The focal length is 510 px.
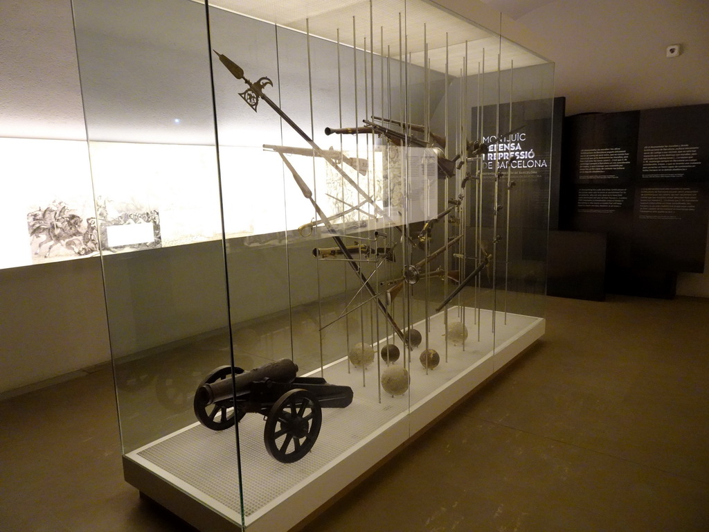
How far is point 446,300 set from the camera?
292 centimetres

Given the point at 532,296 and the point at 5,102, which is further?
the point at 532,296

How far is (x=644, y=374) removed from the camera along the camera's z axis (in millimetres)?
3197

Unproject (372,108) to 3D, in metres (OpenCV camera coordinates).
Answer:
(0.08, -0.69, 2.21)

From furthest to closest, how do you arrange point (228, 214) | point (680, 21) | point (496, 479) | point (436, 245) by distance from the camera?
1. point (680, 21)
2. point (436, 245)
3. point (496, 479)
4. point (228, 214)

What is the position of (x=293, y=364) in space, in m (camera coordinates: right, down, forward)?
(-0.23, 0.38, 1.95)

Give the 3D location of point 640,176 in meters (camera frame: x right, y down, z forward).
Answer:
(2.95, -0.92, 5.24)

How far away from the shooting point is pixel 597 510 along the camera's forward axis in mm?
1902

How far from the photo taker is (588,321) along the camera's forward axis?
14.4ft

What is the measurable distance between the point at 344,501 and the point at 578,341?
262 cm

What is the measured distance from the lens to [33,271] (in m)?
3.20

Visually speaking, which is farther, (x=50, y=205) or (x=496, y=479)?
(x=50, y=205)

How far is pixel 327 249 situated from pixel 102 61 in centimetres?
103

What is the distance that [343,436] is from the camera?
79.7 inches

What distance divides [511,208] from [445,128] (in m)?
0.97

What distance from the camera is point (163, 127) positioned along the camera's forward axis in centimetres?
157

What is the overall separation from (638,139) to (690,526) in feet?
14.5

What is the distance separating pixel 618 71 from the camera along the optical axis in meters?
5.66

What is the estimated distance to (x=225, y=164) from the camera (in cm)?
154

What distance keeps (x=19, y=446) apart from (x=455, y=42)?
3.03 metres

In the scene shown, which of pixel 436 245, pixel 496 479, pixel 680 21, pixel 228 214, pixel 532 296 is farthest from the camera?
pixel 680 21

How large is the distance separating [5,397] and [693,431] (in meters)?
3.82

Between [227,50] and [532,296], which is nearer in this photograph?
[227,50]
